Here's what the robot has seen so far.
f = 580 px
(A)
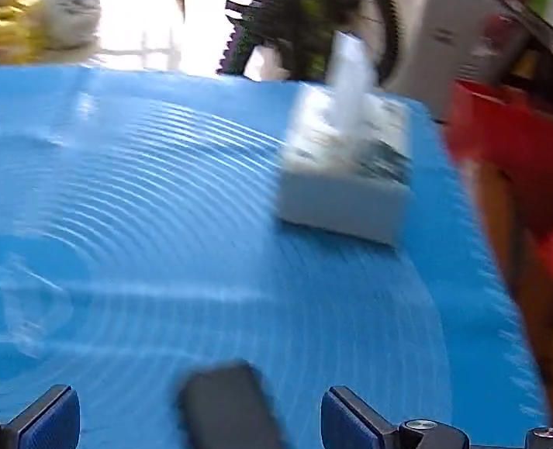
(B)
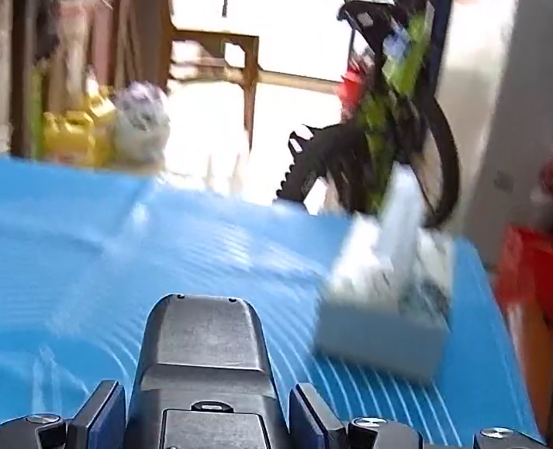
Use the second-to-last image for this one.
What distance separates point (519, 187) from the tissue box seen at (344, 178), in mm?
699 mm
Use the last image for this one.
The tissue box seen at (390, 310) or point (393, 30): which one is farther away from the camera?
Point (393, 30)
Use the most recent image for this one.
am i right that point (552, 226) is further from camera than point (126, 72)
No
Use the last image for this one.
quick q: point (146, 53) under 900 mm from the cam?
No
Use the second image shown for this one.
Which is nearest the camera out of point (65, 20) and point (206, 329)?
Point (206, 329)
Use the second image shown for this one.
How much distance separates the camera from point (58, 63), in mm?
1530 mm
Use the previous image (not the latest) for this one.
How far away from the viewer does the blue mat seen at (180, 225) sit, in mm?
399 mm
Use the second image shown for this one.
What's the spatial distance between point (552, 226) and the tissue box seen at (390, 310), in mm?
946 mm
